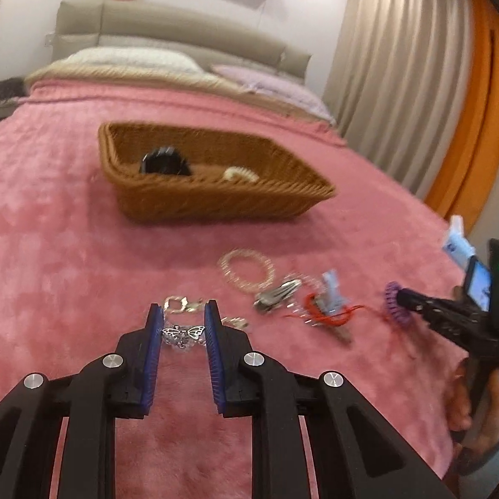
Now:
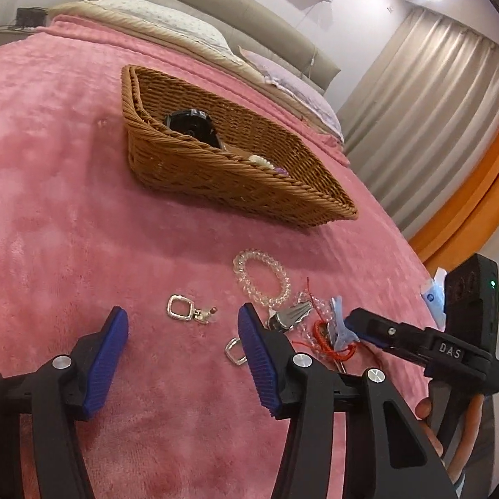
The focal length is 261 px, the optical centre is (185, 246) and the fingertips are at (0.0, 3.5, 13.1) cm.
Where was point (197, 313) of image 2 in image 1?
[189, 306]
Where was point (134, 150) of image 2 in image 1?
[120, 195]
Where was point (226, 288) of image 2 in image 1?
[213, 284]
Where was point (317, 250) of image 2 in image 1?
[306, 234]
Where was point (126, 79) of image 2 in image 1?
[101, 139]
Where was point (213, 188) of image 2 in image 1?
[190, 208]
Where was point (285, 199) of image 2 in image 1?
[256, 200]
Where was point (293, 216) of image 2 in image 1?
[275, 212]
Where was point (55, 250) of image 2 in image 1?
[74, 280]
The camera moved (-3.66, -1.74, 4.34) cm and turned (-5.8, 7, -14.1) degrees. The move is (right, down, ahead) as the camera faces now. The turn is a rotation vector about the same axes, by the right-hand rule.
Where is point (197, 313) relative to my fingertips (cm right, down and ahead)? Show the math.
Same point in image 1: (189, 306)
Lens distortion: small
Corrected for the turn = (189, 306) rotated by (5.8, -7, 14.1) degrees = (146, 275)
Shift in x = 146 - 197 = -51 px
Pixels from centre = 146 - 185 = -39 px
Depth = (focal length * move right - pixels from centre * move ahead) / shift = (261 * (-3.66) - (-39) * 4.34) / (-51) = (-955.26 - (-169.26)) / (-51) = -786 / (-51) = 15.4 cm
Right of the camera = (x - centre x) * depth / focal length = (197 - 185) * 15.4 / 261 = 0.7 cm
Down from the camera = (y - centre y) * depth / focal length = (313 - 246) * 15.4 / 261 = 4.0 cm
Offset = (right, down, depth) - fingertips = (0.7, 4.0, 15.4) - (0.0, 3.5, 13.1) = (0.7, 0.5, 2.3) cm
Is that point where the fingertips would close? no
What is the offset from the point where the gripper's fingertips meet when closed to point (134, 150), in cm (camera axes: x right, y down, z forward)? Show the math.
Same point in image 1: (120, 195)
Lens distortion: small
Corrected for the turn = (120, 195) rotated by (5.8, -7, 14.1) degrees = (102, 145)
Shift in x = 102 - 134 = -32 px
Pixels from centre = 102 - 185 = -83 px
Depth = (focal length * move right - pixels from centre * move ahead) / shift = (261 * (-3.66) - (-83) * 4.34) / (-32) = (-955.26 - (-360.22)) / (-32) = -595.04 / (-32) = 18.6 cm
Right of the camera ~ -3.8 cm
Down from the camera ~ -7.3 cm
Offset = (right, down, depth) - fingertips = (-3.8, -7.3, 18.6) - (0.0, 3.5, 13.1) = (-3.8, -10.8, 5.5) cm
Is that point where the fingertips would close? no
